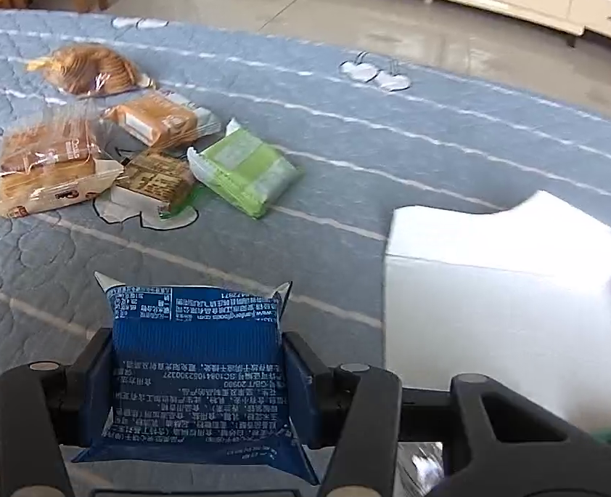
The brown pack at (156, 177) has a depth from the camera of 303 millimeters.
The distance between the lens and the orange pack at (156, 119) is 317 millimeters.
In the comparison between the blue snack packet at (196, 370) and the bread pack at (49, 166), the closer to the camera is the blue snack packet.
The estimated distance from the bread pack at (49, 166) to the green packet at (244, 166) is 115 millimeters.
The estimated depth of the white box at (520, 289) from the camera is 274 millimeters.
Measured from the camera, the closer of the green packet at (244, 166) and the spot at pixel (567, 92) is the green packet at (244, 166).
